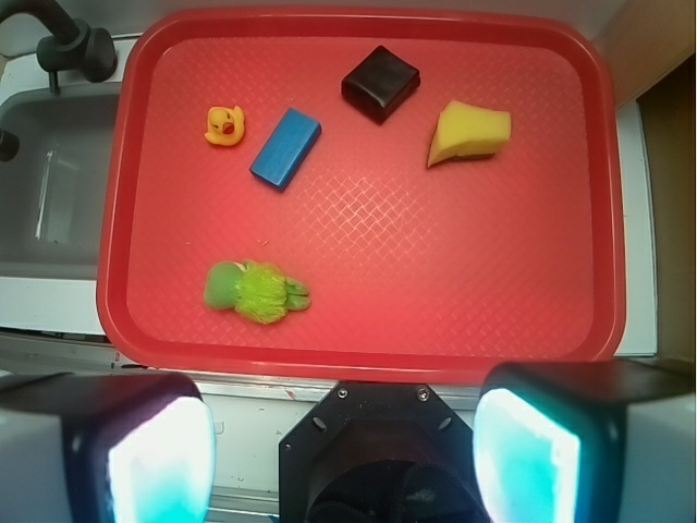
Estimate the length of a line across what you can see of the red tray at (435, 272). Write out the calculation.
True size ≈ 46.3 cm
Edge pixels: (109, 183), (620, 205)
Size in pixels = √((620 - 109)² + (205 - 183)²) = 511 px
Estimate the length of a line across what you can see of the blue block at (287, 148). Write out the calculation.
True size ≈ 3.7 cm
Edge pixels: (269, 137), (302, 158)
Size in pixels = √((302 - 269)² + (158 - 137)²) = 39 px
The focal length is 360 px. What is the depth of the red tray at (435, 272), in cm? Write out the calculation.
Depth = focal length × true size / size in pixels = 360 × 46.3 / 511 = 32.6 cm
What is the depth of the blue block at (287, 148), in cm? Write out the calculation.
Depth = focal length × true size / size in pixels = 360 × 3.7 / 39 = 34.2 cm
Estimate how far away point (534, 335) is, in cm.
31.3
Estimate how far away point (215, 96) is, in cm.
33.7
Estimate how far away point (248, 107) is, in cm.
33.6
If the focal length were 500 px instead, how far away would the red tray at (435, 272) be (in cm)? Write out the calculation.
Depth = focal length × true size / size in pixels = 500 × 46.3 / 511 = 45.3 cm
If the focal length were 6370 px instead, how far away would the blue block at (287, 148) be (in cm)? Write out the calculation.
Depth = focal length × true size / size in pixels = 6370 × 3.7 / 39 = 604.3 cm
